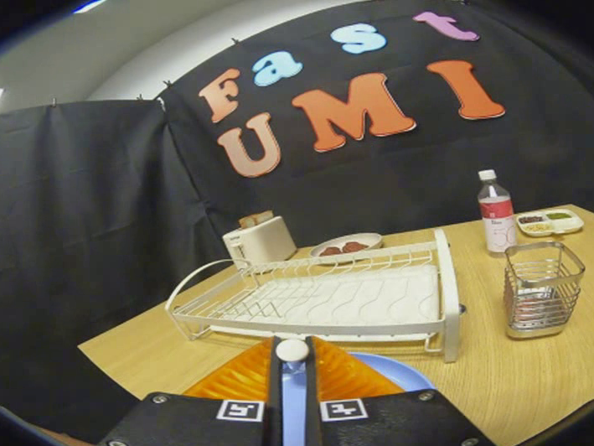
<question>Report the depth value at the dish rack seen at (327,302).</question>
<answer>Roughly 459 mm from the viewpoint.</answer>
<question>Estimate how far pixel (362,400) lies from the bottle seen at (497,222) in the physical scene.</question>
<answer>Roughly 477 mm in a straight line.</answer>
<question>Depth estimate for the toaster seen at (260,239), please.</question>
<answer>733 mm.</answer>
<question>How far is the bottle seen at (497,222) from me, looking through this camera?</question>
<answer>The camera is 396 mm from the bottle seen at (497,222).</answer>
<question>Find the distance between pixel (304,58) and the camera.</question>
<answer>Maybe 783 mm.</answer>
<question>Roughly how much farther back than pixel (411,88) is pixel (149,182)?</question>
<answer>About 373 mm further away.</answer>
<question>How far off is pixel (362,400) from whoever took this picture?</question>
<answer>66 mm, roughly.</answer>
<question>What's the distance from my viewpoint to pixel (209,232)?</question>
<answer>1167 mm.</answer>
